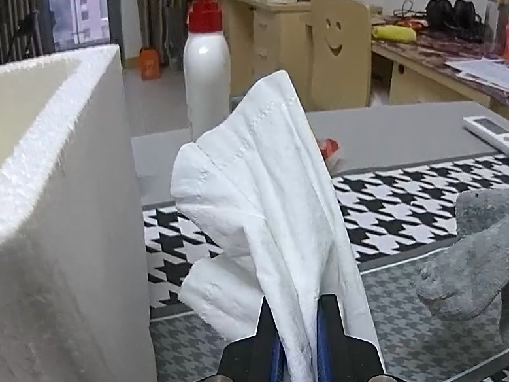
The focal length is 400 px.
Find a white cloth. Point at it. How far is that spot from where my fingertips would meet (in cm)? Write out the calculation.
Where the fingertips would meet: at (295, 307), depth ≈ 13.1 cm
White cloth: at (253, 183), depth ≈ 13.8 cm
Forward = object depth - fingertip depth = 13.8 - 13.1 = 0.7 cm
Right of the fingertips ≈ -1.5 cm
Down from the fingertips ≈ -4.1 cm
Straight-line distance = sqrt(forward^2 + right^2 + down^2) = sqrt(0.7^2 + (-1.5)^2 + (-4.1)^2) = 4.4 cm
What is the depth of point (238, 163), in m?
0.14
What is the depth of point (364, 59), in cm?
101.7
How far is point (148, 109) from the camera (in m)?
2.45
